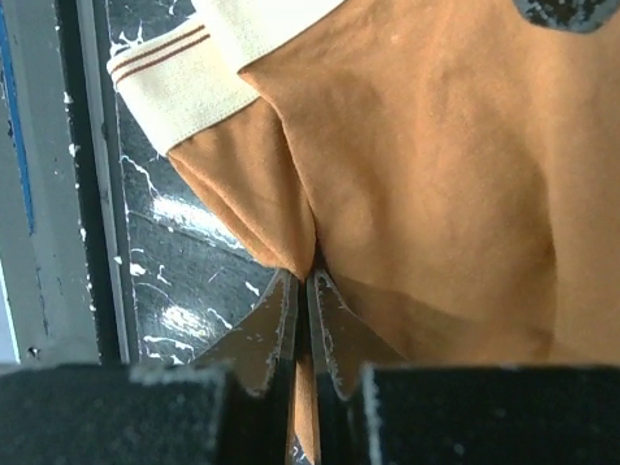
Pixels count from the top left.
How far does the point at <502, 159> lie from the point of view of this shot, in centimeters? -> About 11.8 cm
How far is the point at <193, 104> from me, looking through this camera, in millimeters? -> About 151 mm
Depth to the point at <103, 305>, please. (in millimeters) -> About 317 mm
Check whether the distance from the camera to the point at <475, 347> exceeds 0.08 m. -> Yep
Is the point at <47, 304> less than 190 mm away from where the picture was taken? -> Nope
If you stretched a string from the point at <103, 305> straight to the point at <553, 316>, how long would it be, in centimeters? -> About 27.1 cm
